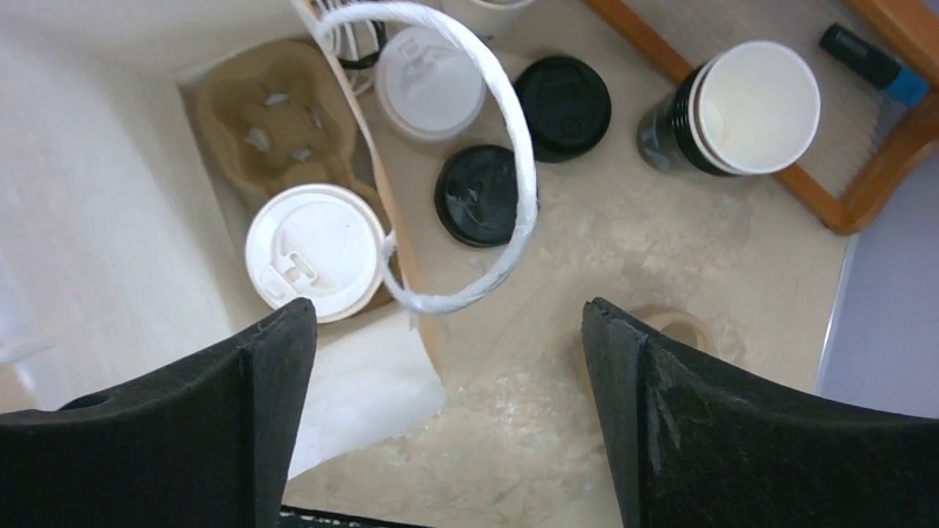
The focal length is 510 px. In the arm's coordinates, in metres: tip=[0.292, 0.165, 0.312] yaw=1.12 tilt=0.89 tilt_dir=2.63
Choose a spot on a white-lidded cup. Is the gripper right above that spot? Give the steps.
White-lidded cup: at (484, 15)
Where the gripper would land: (424, 269)
Gap right in the picture ≈ 0.039 m
Gap up in the picture ≈ 0.185 m
Picture right, in the arm's axes = (cos(yaw), sin(yaw)) = (cos(1.12), sin(1.12)) = (0.436, 0.900)
Picture up, in the arm's axes = (-sin(yaw), cos(yaw)) = (-0.900, 0.436)
Move = gap right × picture right + gap up × picture up = 0.039 × (0.436, 0.900) + 0.185 × (-0.900, 0.436) = (-0.149, 0.116) m
Goal = tip + move = (0.292, 0.165) + (-0.149, 0.116) = (0.143, 0.281) m
Distance to move = √((-0.149)² + 0.116²) = 0.189 m
Lined up (within 0.02 m)? 0.189 ≥ 0.02, so no
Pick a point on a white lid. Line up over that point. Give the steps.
White lid: at (316, 230)
Where the gripper would land: (424, 269)
Gap right in the picture ≈ -0.071 m
Gap up in the picture ≈ 0.029 m
Picture right, in the arm's axes = (cos(yaw), sin(yaw)) = (cos(1.12), sin(1.12)) = (0.436, 0.900)
Picture up, in the arm's axes = (-sin(yaw), cos(yaw)) = (-0.900, 0.436)
Move = gap right × picture right + gap up × picture up = -0.071 × (0.436, 0.900) + 0.029 × (-0.900, 0.436) = (-0.057, -0.051) m
Goal = tip + move = (0.292, 0.165) + (-0.057, -0.051) = (0.235, 0.114) m
Distance to move = √((-0.057)² + (-0.051)²) = 0.076 m
Lined up to begin with (within 0.02 m)? 0.076 ≥ 0.02, so no
